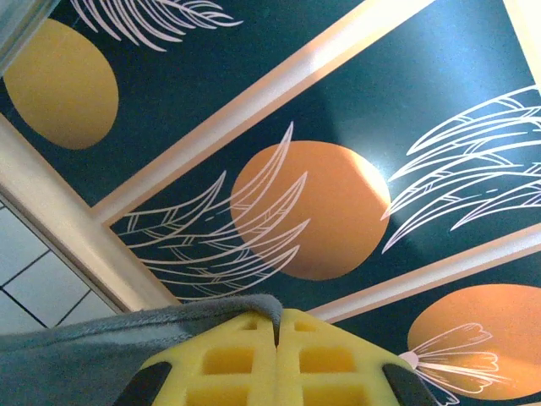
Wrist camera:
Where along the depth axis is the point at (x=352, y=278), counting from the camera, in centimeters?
It's 52.4 cm away.
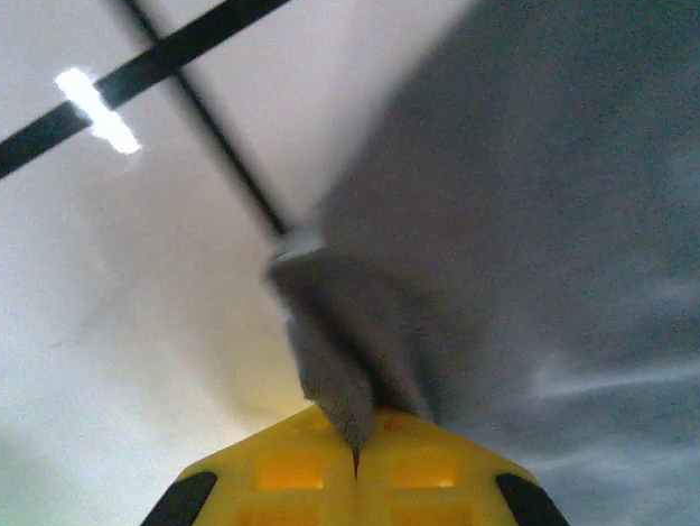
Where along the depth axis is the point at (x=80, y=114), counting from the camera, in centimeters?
It's 6.2 cm away.
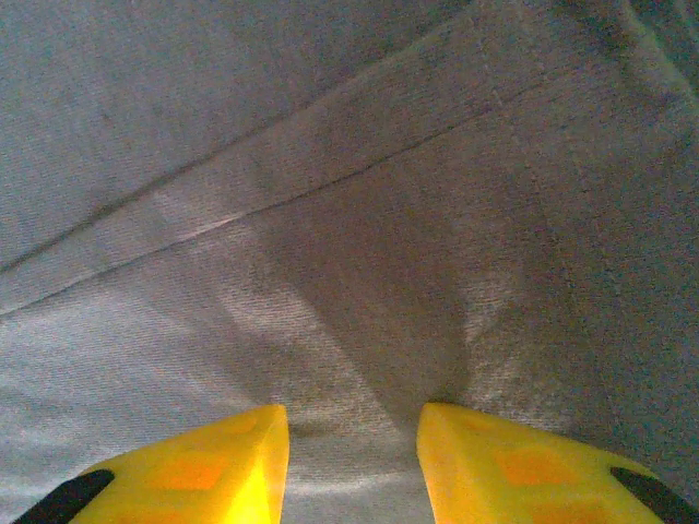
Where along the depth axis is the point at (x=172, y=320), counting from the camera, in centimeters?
It's 10.1 cm away.
